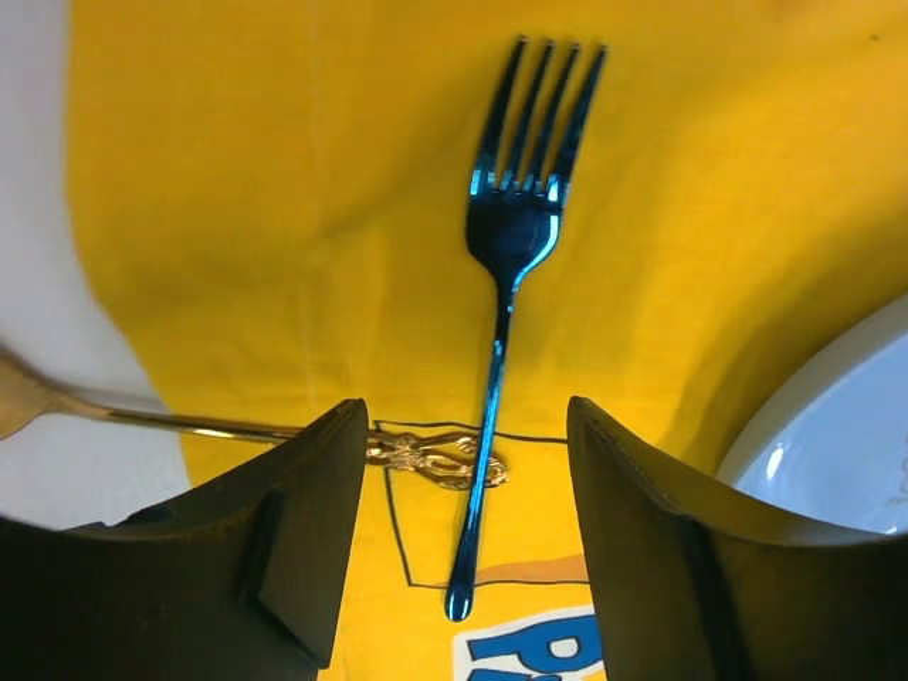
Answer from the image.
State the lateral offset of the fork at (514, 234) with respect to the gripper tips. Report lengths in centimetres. Estimate: 1.2 centimetres to the right.
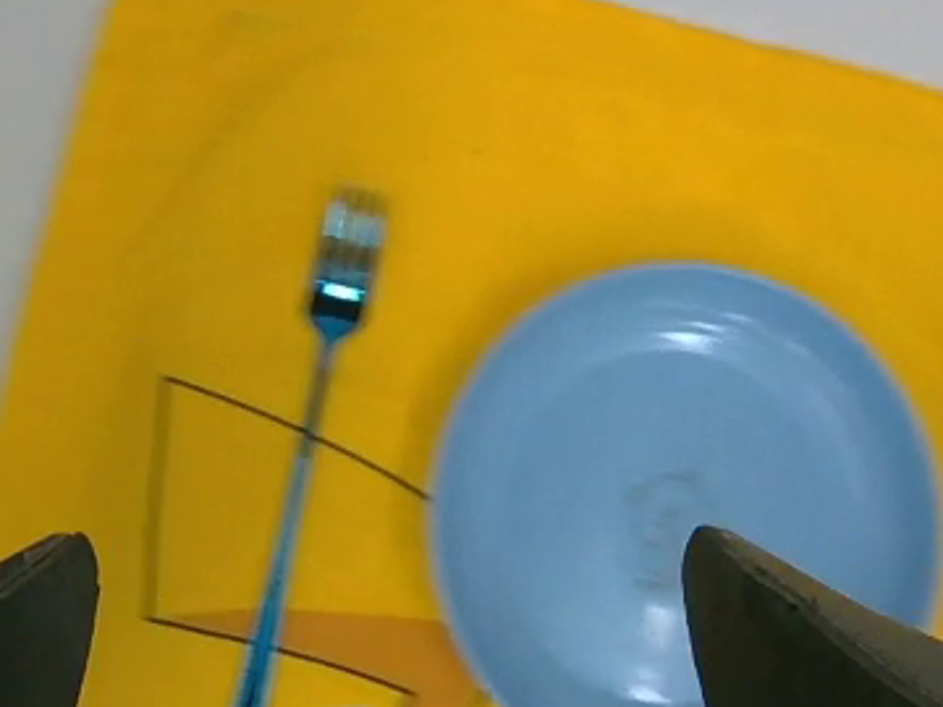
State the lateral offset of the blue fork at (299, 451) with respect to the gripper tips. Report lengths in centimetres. Estimate: 3.4 centimetres to the left.
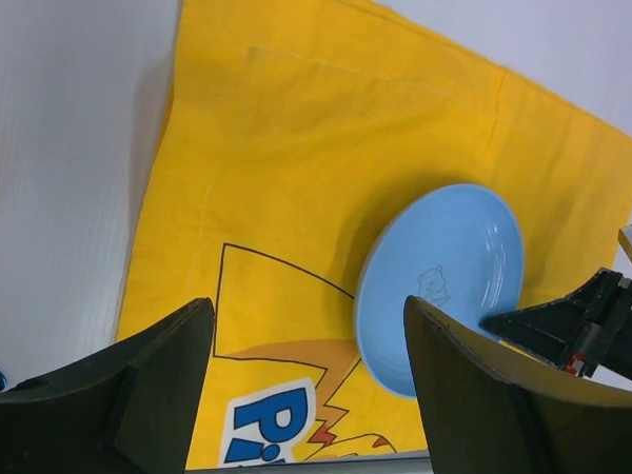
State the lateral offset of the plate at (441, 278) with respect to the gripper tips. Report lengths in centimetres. Estimate: 12.6 centimetres to the right.
